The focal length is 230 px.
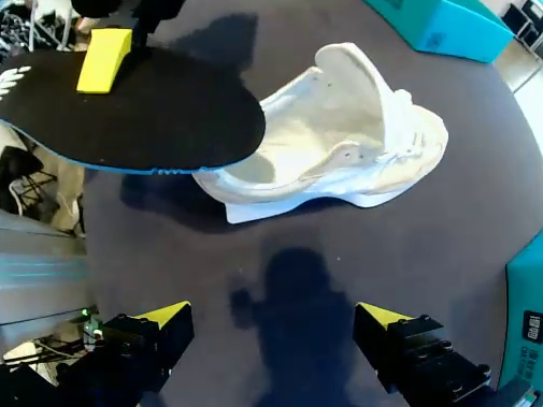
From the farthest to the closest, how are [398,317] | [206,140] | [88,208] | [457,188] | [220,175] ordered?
[88,208]
[457,188]
[220,175]
[206,140]
[398,317]

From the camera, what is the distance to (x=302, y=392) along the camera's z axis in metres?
0.205

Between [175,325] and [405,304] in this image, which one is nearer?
[175,325]

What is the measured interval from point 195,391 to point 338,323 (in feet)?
0.711

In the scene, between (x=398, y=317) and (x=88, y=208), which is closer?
(x=398, y=317)

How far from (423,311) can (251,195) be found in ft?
0.818

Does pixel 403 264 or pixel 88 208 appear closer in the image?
pixel 403 264

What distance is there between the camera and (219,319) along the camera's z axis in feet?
0.771

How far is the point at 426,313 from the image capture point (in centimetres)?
21.0

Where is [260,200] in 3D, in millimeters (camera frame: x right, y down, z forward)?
(-9, -3, 186)

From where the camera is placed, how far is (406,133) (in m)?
0.171

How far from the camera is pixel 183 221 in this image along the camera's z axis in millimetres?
263

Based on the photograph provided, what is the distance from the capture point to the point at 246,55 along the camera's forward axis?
311mm

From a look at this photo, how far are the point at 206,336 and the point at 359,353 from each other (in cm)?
18.7

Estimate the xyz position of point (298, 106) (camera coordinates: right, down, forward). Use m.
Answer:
(0.024, -0.089, 0.194)

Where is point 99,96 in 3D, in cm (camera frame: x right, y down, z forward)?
(-9.3, -6.1, 8.6)

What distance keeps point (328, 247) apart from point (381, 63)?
1.009ft

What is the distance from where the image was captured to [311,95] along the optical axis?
7.13 inches

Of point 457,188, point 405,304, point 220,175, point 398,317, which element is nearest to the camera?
point 398,317

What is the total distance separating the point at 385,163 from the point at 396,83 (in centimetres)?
19.9

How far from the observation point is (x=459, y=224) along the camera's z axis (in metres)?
0.227

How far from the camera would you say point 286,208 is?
0.243 meters

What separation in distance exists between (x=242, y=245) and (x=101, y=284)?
9.45 inches
